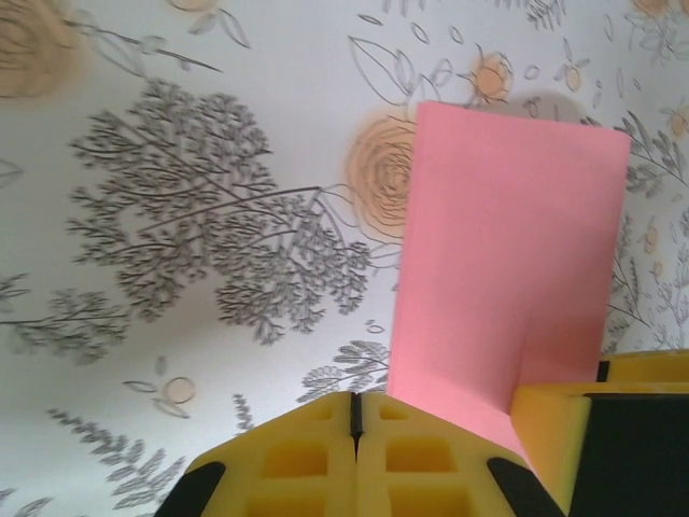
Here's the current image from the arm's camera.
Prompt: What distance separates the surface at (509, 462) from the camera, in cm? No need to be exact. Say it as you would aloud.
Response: six centimetres

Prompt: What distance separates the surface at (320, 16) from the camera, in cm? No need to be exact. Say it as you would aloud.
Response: twelve centimetres

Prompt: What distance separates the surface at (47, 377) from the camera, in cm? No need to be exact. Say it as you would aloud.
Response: ten centimetres

